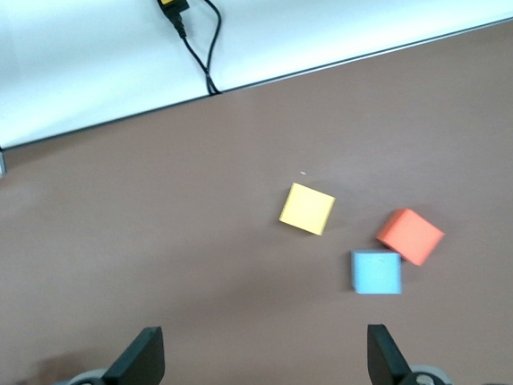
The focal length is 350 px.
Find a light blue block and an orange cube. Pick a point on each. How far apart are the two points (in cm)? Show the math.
Light blue block: at (374, 267), depth ≈ 50.5 cm
Orange cube: at (408, 235), depth ≈ 50.0 cm
Offset in the image plane ≈ 6.8 cm
Depth offset = 50.5 − 50.0 = 0.5 cm
Distance = √(offset in the image plane² + depth offset²) = √(6.8² + 0.5²) = 6.8 cm
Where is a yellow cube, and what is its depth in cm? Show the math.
Pixel: (307, 209)
Edge pixels: (286, 201), (327, 217)
Span in pixels = √((327 − 286)² + (217 − 201)²) = 44 px
True span ≈ 6.4 cm
Distance from the camera = focal length × true span / span in pixels = 350 × 6.4 / 44 = 50.9 cm
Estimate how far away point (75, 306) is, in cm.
59.1
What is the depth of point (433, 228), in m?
0.498
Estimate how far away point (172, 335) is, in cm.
57.9
